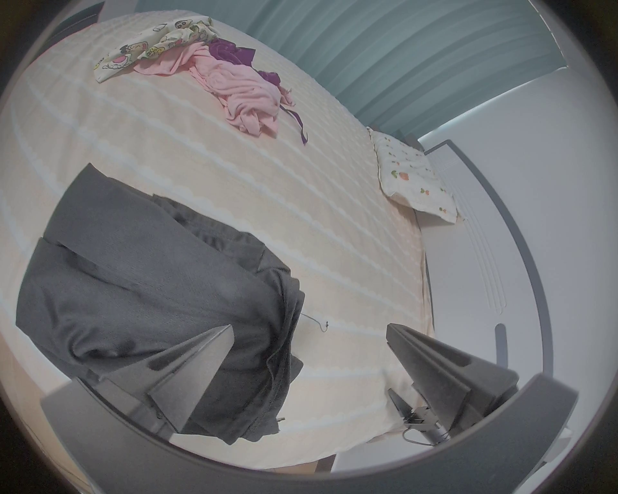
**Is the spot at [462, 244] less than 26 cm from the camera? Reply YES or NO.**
NO.

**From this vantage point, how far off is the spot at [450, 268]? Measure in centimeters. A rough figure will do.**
56 cm.

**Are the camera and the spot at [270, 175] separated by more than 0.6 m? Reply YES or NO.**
NO.

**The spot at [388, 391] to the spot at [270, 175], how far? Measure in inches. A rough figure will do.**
19 in.

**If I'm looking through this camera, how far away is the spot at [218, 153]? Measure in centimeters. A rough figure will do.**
21 cm.

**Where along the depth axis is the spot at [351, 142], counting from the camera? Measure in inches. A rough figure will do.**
24 in.

